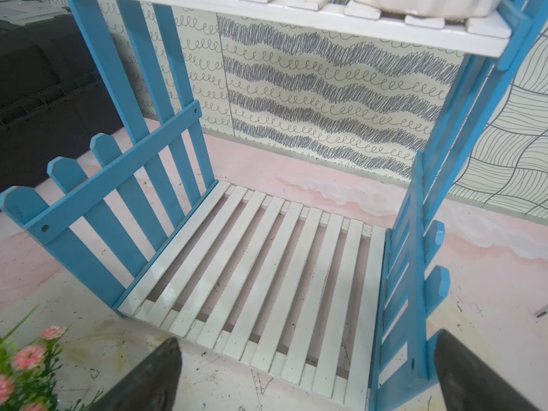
lens-to-small two-tier rack at (258, 280) distance - 31.5 centimetres
the surface at (336, 80) distance to camera - 40.6 centimetres
the surface at (406, 129) camera range - 40.7 centimetres
